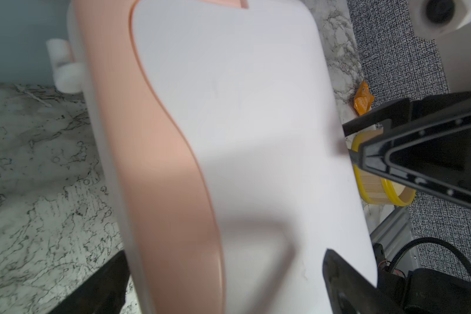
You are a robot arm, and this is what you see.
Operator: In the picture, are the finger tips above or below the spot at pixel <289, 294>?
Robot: Above
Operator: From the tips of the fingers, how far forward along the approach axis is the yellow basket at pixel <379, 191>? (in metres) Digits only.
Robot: 0.257
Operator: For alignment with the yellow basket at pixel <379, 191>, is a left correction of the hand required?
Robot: Nope
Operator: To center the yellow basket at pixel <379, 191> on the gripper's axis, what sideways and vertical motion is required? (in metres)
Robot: right 0.320; down 0.167
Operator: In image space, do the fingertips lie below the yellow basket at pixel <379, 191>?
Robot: Yep
